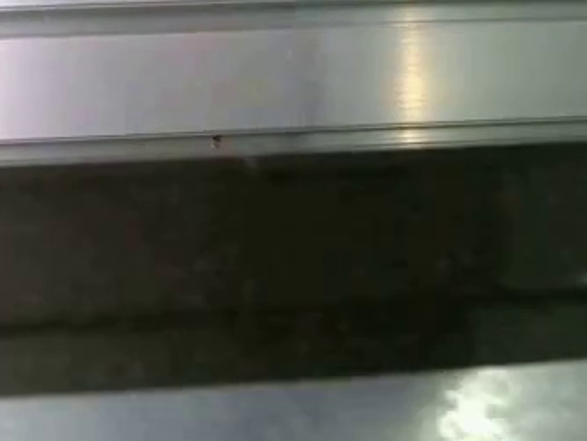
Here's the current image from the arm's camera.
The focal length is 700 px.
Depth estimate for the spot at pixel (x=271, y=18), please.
Approximately 0.213 m.
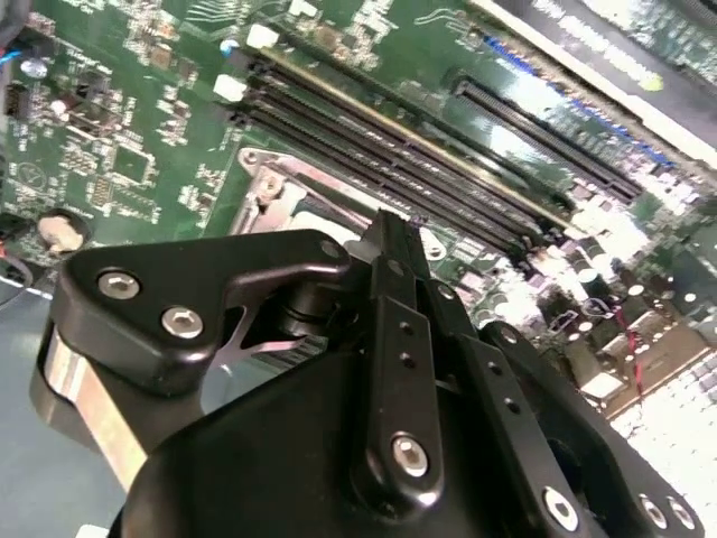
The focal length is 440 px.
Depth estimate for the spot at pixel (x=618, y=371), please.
Approximately 0.221 m.
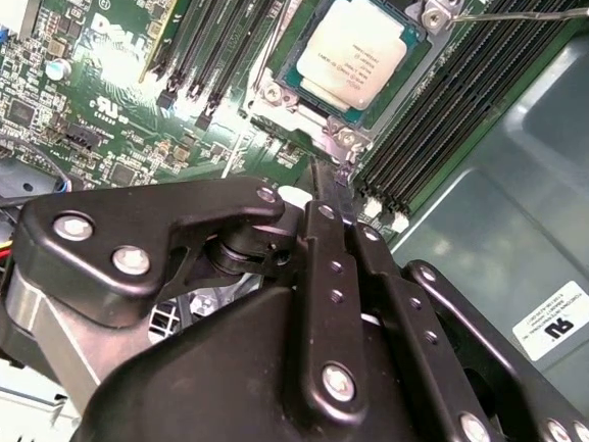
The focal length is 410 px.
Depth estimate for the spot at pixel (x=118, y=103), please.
Approximately 0.207 m.
